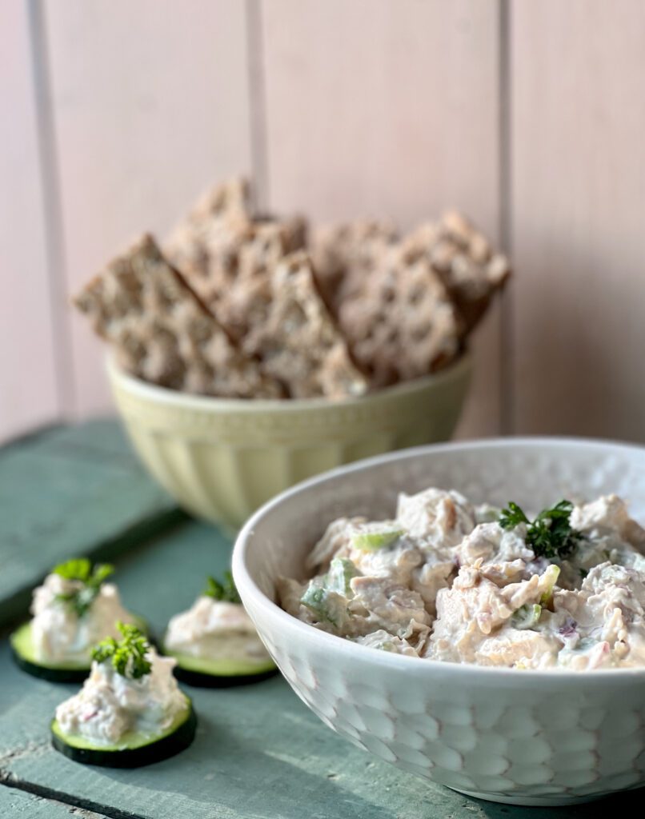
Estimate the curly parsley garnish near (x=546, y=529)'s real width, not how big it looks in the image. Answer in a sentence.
It's about 2.5 cm across.
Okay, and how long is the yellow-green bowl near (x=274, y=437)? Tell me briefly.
12.4 cm end to end.
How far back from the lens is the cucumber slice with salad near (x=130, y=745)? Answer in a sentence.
I'd estimate 53.6 cm.
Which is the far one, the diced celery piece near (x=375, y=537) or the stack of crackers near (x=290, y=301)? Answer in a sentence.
The stack of crackers is the farther one.
